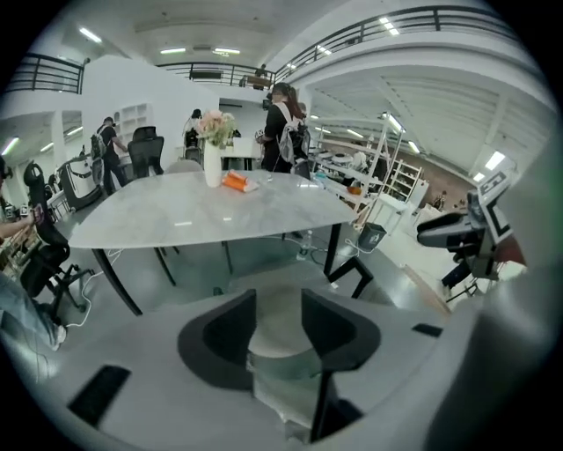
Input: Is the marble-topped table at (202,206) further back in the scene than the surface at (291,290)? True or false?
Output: false
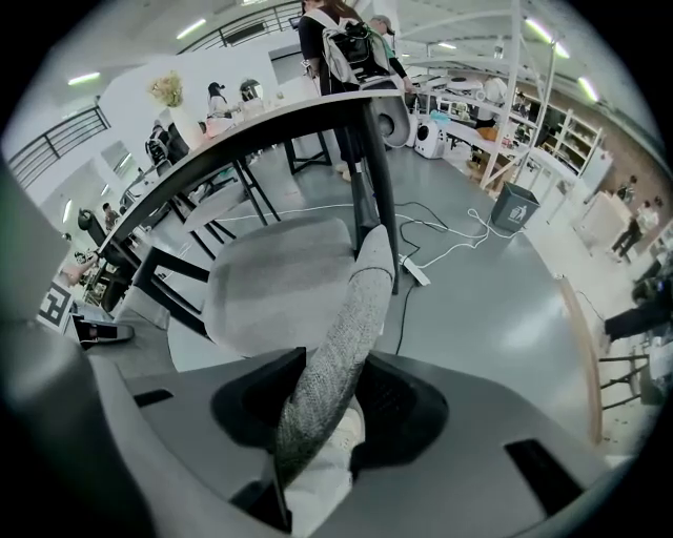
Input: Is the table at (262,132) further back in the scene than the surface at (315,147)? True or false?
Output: false
